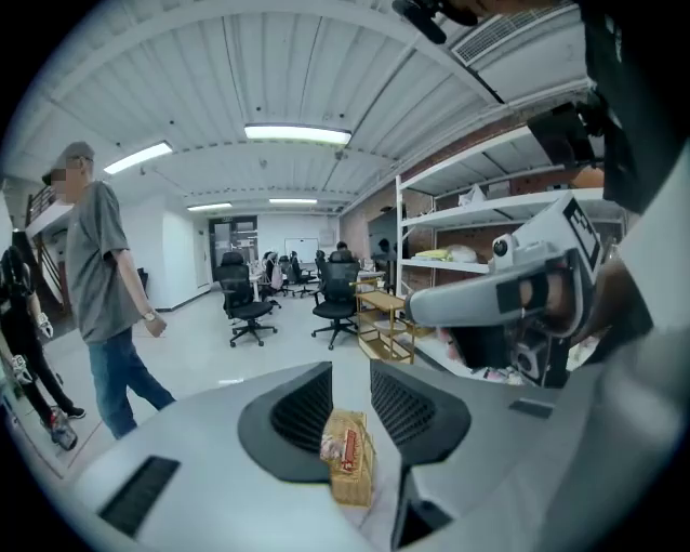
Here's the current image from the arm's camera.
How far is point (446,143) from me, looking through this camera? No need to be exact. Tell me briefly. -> About 1.5 m.
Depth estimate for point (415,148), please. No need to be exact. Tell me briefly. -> Approximately 2.0 m.
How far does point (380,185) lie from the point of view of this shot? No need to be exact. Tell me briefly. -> About 3.0 m.
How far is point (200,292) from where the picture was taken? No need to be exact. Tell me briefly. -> Estimated at 4.1 m.
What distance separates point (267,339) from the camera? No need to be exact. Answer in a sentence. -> Point (267,339) sits about 2.0 m away.
